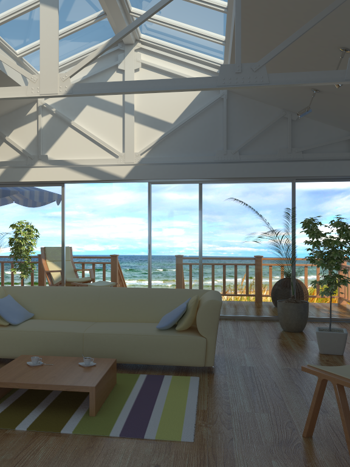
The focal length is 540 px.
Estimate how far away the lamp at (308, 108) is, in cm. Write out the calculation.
Endpoints: (318, 89), (299, 118)
Real size ≈ 39.5 cm
Size in pixels = √((318 − 299)² + (118 − 89)²) = 35 px
Distance = focal length × real size ÷ size in pixels = 540 × 39.5 ÷ 35 = 609.4 cm
